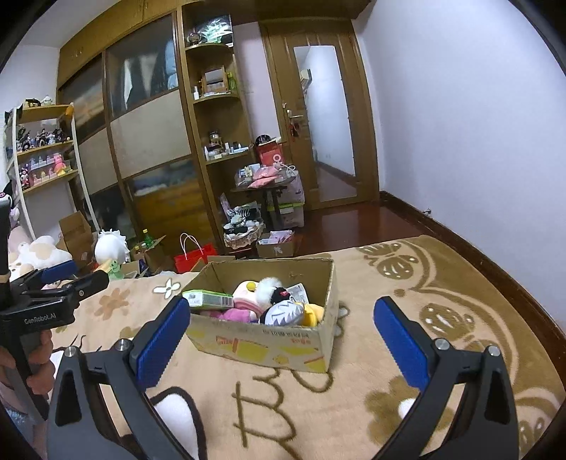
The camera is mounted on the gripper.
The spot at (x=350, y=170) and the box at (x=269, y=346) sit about 2.089 metres from each other.
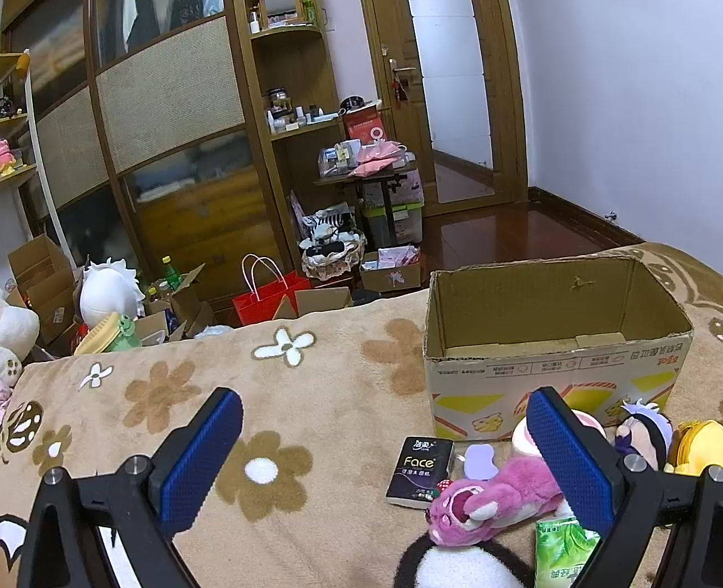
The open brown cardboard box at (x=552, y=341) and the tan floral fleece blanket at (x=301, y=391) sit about 0.316 metres from each other.
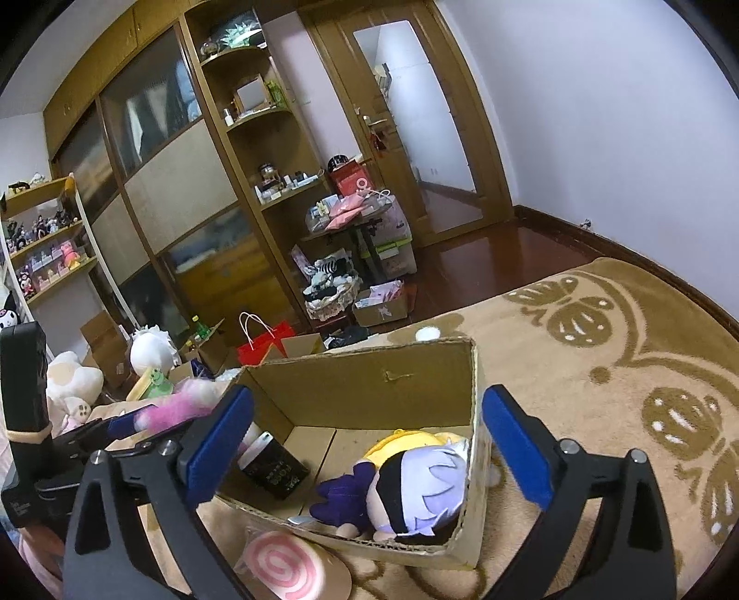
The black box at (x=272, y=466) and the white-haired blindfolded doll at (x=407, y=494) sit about 0.162 metres from each other.
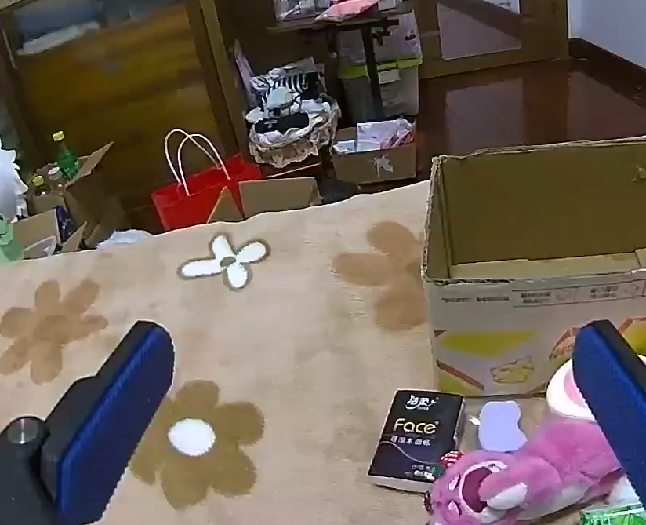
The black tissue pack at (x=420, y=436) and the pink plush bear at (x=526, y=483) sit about 0.087 metres from each other.
